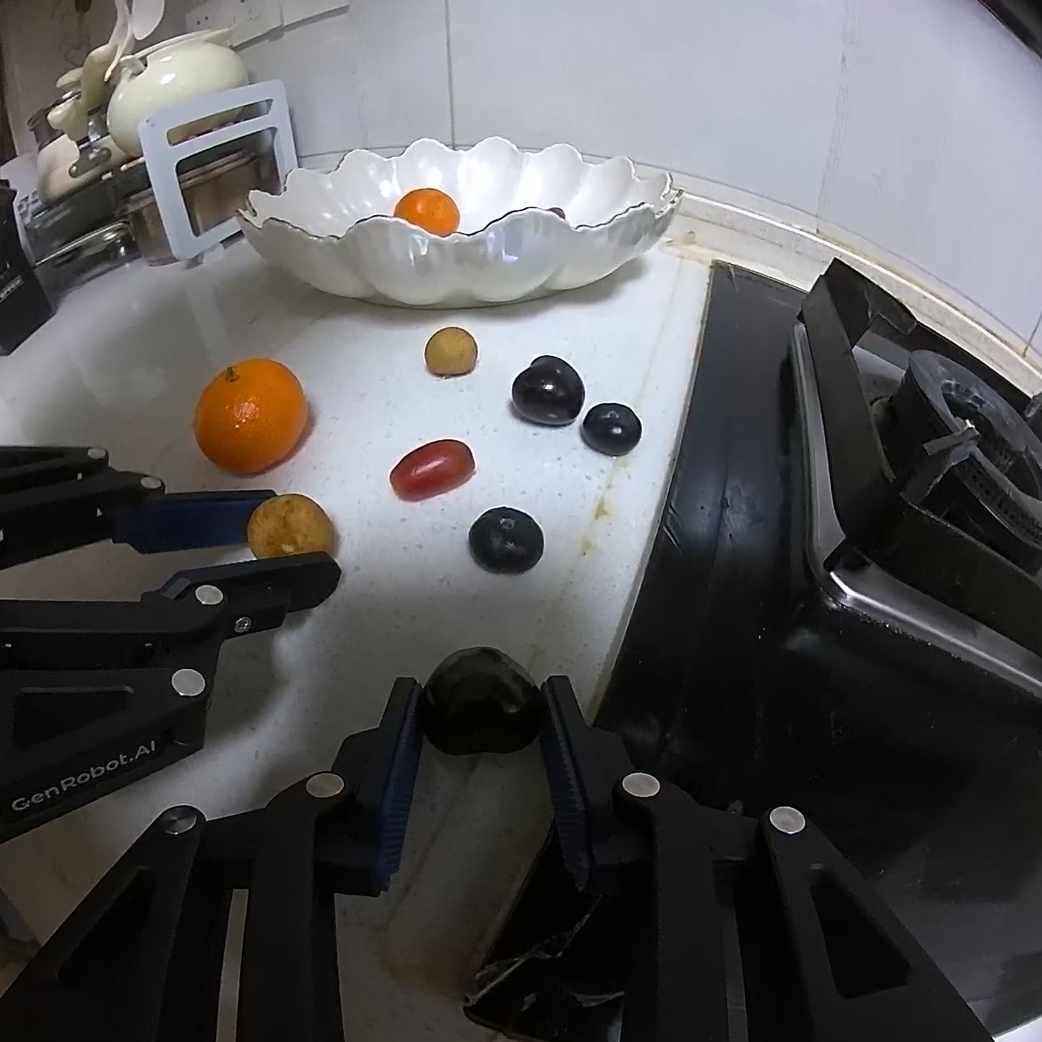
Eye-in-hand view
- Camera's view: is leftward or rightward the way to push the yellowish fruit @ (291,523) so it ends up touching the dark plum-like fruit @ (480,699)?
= rightward
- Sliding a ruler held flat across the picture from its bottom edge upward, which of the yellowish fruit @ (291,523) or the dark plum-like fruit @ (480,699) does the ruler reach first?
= the dark plum-like fruit
